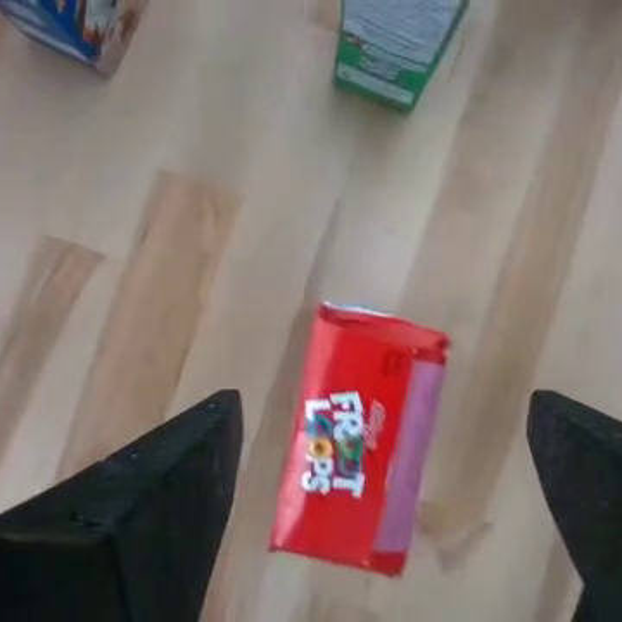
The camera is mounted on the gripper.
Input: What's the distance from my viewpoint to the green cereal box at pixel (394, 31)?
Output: 201 millimetres.
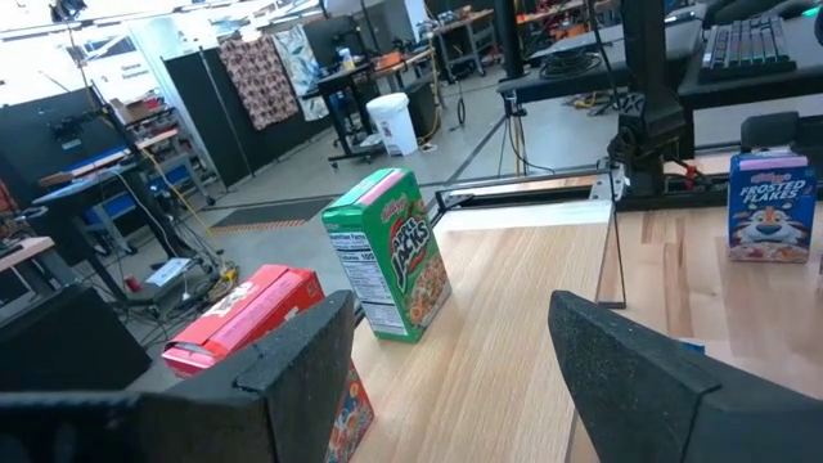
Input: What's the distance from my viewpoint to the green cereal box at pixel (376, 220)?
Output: 295 millimetres.
